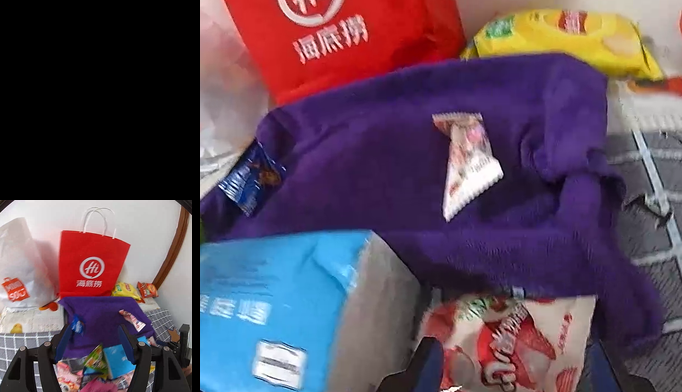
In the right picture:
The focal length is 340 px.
From the camera, how far is the yellow chip bag at (564, 36) (mm)?
Approximately 288 millimetres.
If you measured from the camera, would the blue tissue pack at (280, 318) or point (269, 50) be closer?
The blue tissue pack at (280, 318).
Could you estimate how far the red-and-white strawberry snack bag at (514, 358) is from the camera (mm)?
Approximately 118 millimetres.
Between point (612, 187) and point (464, 357), which is at greater depth?
Point (612, 187).
Along the viewing direction, how far away is point (303, 341) (mm)?
Approximately 109 millimetres.
what is distance between the yellow chip bag at (564, 36) and the red-and-white strawberry snack bag at (514, 358)
Measure in mm.
Approximately 292 millimetres.
